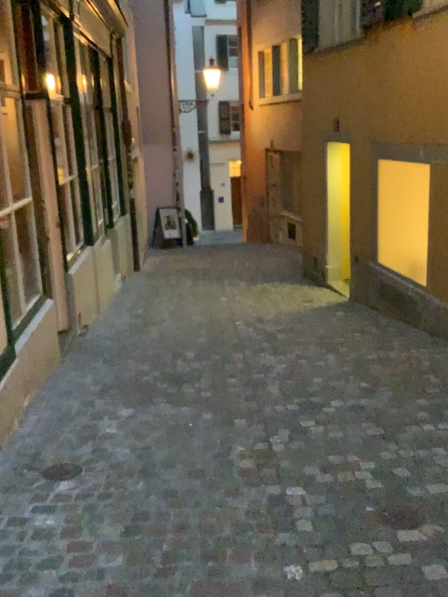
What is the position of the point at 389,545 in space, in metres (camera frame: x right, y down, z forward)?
(0.62, 0.92, 2.37)

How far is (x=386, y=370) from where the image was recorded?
446 centimetres

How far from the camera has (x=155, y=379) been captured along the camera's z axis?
444cm

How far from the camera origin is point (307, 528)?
8.30ft

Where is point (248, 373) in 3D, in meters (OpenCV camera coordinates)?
(0.18, 0.54, 4.54)

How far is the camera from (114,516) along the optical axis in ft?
8.57

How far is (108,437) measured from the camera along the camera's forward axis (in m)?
3.40

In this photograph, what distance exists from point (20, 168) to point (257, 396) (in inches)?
89.9

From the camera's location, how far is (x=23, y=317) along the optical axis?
4173 millimetres

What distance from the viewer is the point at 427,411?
3.69 m

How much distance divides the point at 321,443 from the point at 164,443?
0.83m

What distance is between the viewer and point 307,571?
2234 millimetres

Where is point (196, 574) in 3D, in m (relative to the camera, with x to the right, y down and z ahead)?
(-0.10, 0.96, 2.22)

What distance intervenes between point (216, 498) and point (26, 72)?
135 inches

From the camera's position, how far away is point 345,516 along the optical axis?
8.54 ft
